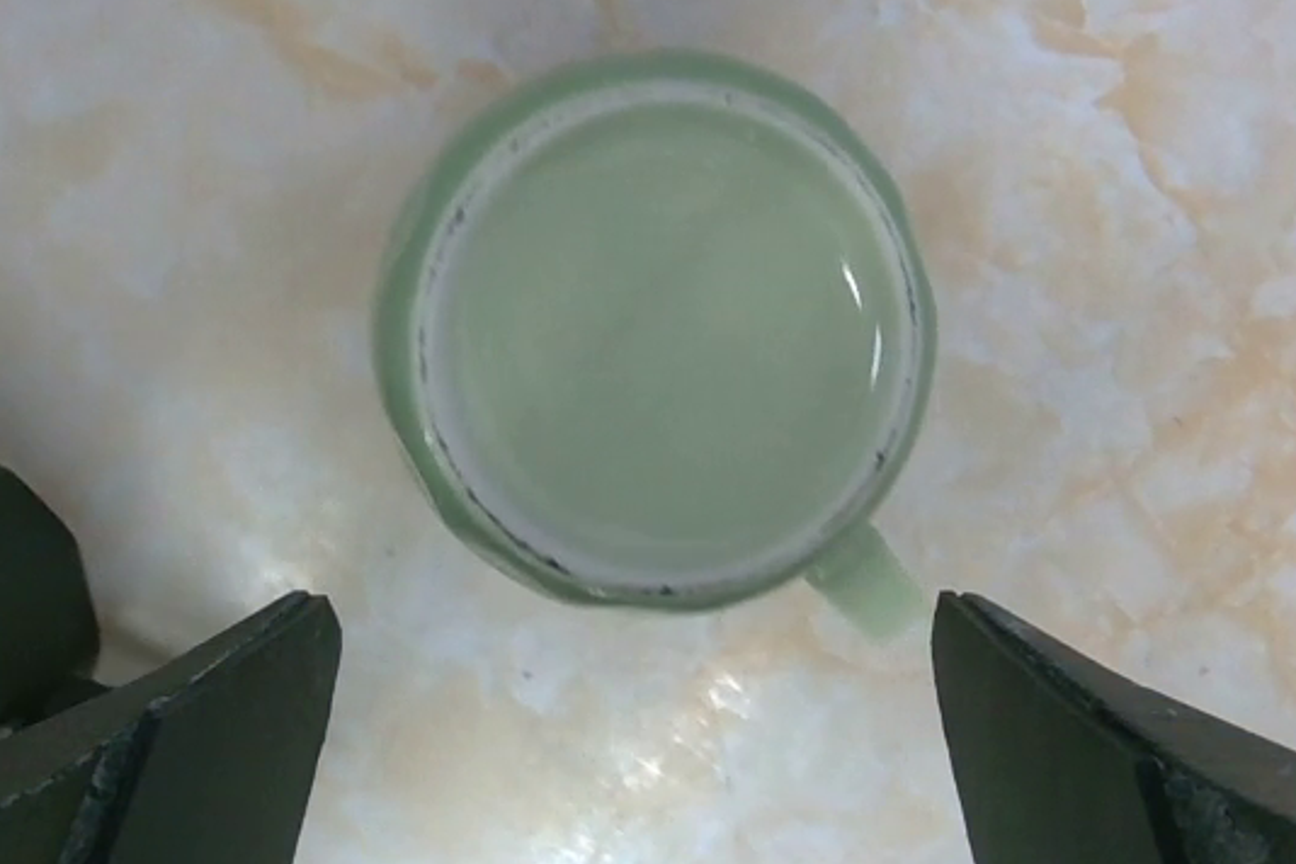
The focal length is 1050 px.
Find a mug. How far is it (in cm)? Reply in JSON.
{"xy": [654, 326], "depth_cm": 14.6}
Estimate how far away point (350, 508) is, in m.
0.23
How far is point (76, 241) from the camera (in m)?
0.21
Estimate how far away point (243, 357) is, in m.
0.22
